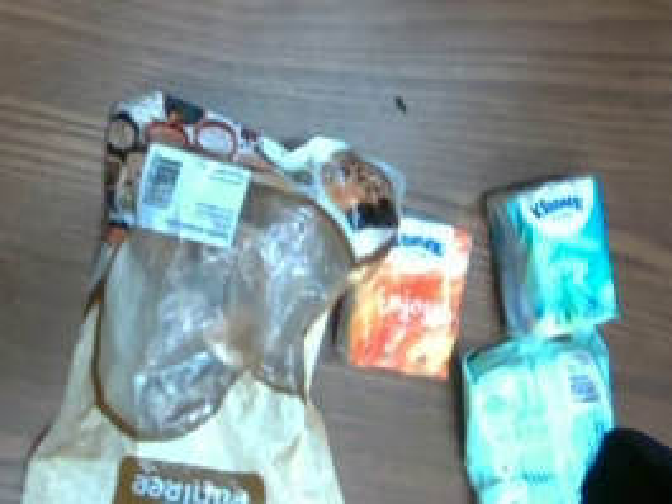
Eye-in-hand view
Tell me how far into the scene the point at 503,89 sits, measured from the camera.
(a) 444 mm (b) 141 mm (c) 250 mm
a
How far away does the point at 178,317 sit from the point where this was shot?
(a) 609 mm (b) 371 mm (c) 226 mm (d) 1000 mm
b
please estimate depth for the point at 318,18
(a) 860 mm (b) 415 mm
b
Note to self: check how much farther the point at 401,409 is from the camera than the point at 31,82.
(a) 114 mm (b) 65 mm
b
